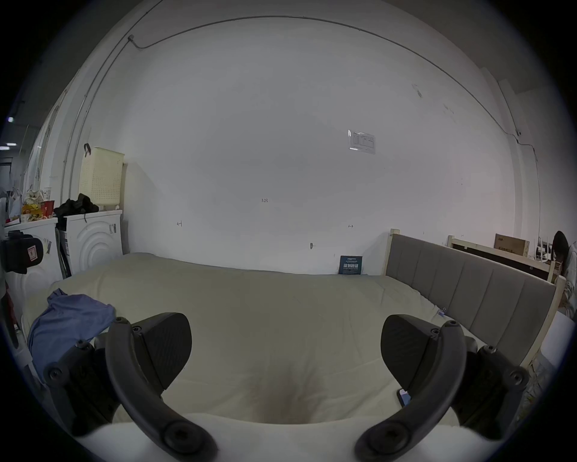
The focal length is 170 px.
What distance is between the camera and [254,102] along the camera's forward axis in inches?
40.36

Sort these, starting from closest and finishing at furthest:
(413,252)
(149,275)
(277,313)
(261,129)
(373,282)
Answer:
(277,313)
(149,275)
(413,252)
(373,282)
(261,129)

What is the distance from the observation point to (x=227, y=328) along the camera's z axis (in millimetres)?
496

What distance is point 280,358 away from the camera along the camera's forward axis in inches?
15.50

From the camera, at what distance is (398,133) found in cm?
107.7

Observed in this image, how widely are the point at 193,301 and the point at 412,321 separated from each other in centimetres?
76.4

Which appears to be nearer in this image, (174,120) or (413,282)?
(413,282)

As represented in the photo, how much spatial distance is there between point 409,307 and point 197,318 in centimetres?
88.5

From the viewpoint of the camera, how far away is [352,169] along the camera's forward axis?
3.636ft

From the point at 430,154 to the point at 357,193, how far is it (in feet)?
3.008

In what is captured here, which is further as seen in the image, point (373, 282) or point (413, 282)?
point (373, 282)

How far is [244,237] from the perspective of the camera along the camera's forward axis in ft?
3.732

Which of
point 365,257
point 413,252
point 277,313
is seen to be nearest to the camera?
point 277,313

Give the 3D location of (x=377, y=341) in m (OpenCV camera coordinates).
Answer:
(0.297, 0.369, 0.448)

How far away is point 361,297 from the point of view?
77.2cm

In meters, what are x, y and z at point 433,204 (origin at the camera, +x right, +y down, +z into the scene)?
(1.296, -0.236, 1.153)

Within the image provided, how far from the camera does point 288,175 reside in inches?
43.37

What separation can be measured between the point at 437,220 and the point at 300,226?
1279 mm

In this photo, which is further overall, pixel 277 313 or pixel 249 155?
pixel 249 155

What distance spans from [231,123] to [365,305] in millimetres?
1407

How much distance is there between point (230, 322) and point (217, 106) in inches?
55.67

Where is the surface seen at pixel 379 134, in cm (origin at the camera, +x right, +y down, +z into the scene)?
(71.2, -76.2, 107.9)

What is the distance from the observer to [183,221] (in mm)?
1112
